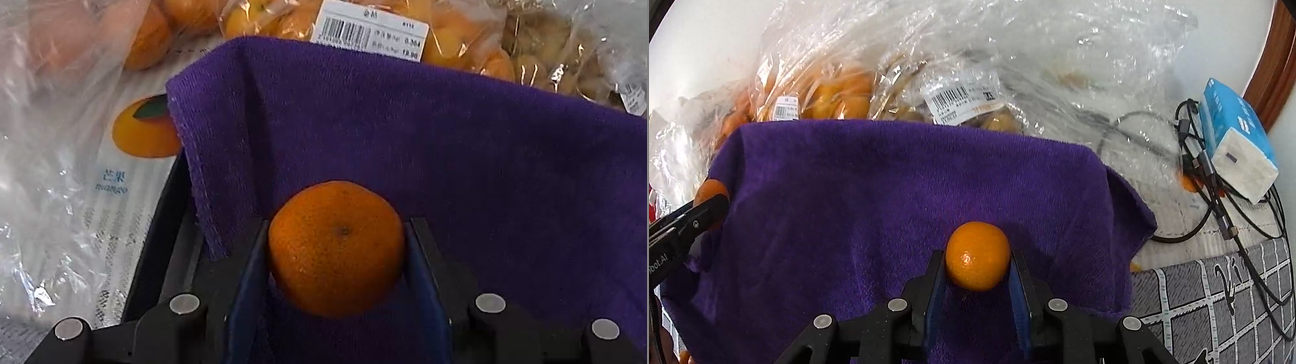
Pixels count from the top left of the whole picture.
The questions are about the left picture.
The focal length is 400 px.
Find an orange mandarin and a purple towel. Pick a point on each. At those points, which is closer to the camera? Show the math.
Orange mandarin: pixel (337, 247), depth ≈ 9.8 cm
Purple towel: pixel (472, 170), depth ≈ 17.7 cm
Depths: 9.8 < 17.7
Closer: orange mandarin
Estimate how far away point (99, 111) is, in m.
0.14
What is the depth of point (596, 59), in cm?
19.8
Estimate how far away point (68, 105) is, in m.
0.14
